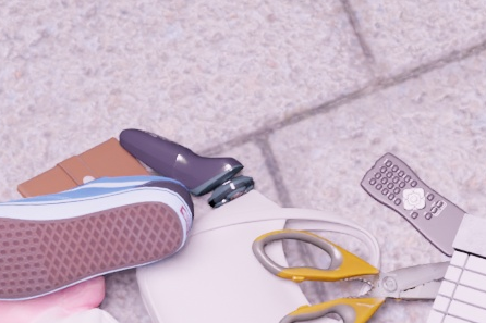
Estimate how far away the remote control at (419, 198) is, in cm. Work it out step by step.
Opposite edges: (371, 165), (457, 233)
Actual span parallel to the image plane ≈ 10.4 cm
Apparent span = sqrt((457 - 371)^2 + (233 - 165)^2) = 110 px
Focal length ≈ 1000 px
Distance from the camera = focal length * actual span / apparent span = 1000 * 10.4 / 110 = 94.5 cm
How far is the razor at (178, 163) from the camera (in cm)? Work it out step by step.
Opposite edges: (126, 129), (240, 194)
Actual span parallel to the image plane ≈ 12.7 cm
Apparent span = sqrt((240 - 126)^2 + (194 - 129)^2) = 131 px
Distance from the camera = focal length * actual span / apparent span = 1000 * 12.7 / 131 = 96.9 cm
